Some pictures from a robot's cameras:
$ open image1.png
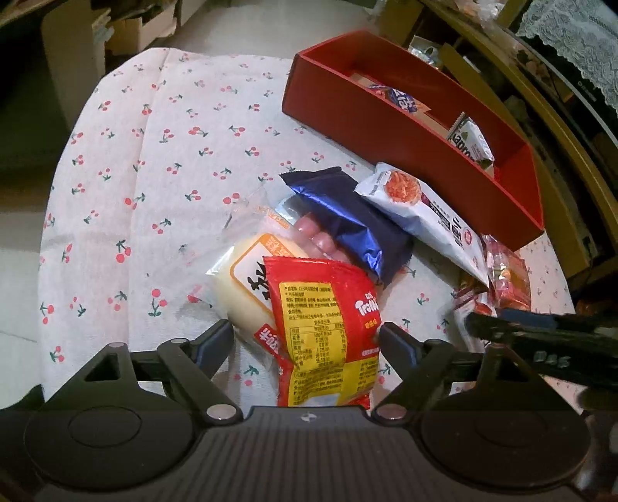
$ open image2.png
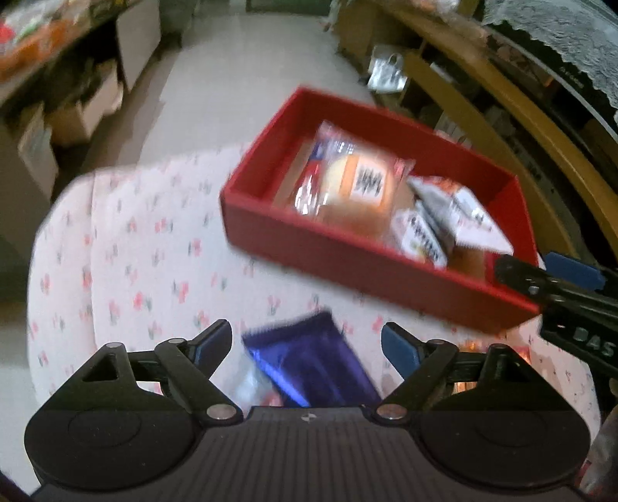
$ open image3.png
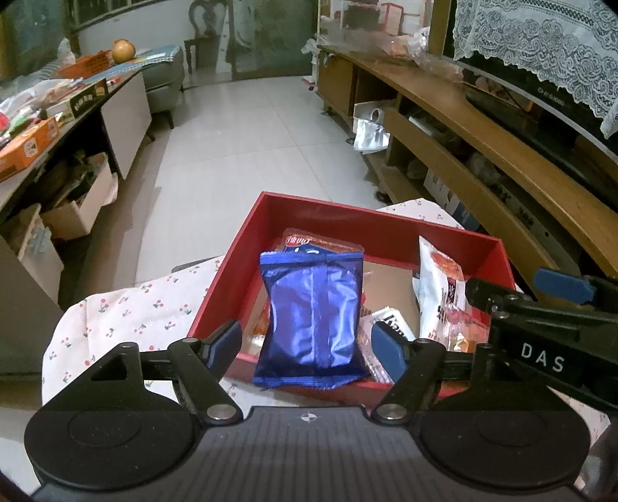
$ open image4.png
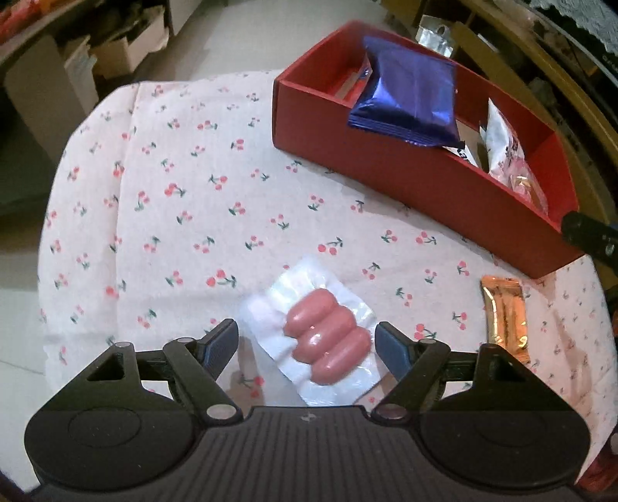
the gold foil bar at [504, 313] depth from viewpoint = 19.4 centimetres.
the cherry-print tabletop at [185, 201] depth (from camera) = 20.2 centimetres.
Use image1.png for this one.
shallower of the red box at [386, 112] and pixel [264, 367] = Pixel [264, 367].
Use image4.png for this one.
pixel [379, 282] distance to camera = 19.9 centimetres.
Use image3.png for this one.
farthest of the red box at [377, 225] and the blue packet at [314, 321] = The red box.
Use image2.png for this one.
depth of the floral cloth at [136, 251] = 22.7 centimetres.
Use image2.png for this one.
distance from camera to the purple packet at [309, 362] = 19.0 centimetres.
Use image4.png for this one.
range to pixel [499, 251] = 21.8 centimetres.
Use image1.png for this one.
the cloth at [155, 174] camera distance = 19.6 centimetres.
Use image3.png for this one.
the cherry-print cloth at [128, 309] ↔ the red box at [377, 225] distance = 29.6 centimetres.
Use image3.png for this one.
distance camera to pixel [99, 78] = 85.6 centimetres.
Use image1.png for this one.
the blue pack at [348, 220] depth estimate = 18.5 centimetres.
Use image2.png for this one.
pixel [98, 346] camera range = 18.1 centimetres.
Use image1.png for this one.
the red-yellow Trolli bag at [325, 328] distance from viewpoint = 12.7 centimetres.
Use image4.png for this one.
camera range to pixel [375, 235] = 21.3 centimetres.
